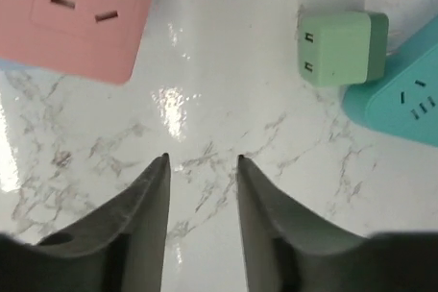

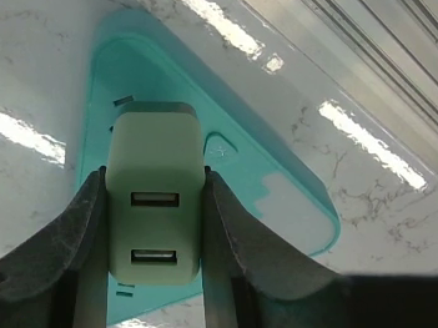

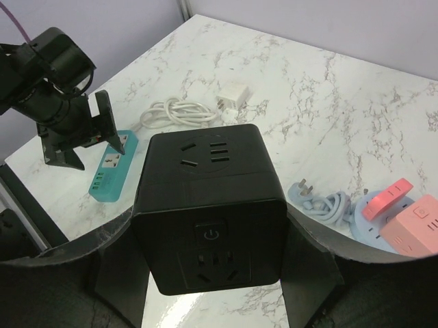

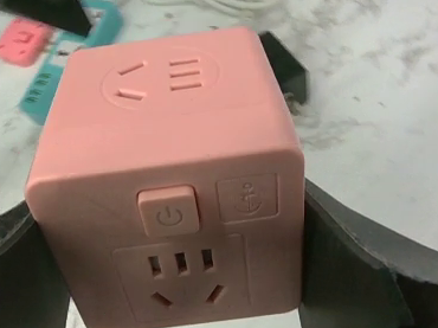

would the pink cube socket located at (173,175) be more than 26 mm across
Yes
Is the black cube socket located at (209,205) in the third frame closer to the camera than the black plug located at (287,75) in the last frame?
Yes
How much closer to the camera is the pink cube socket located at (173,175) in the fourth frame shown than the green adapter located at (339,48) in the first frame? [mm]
120 mm
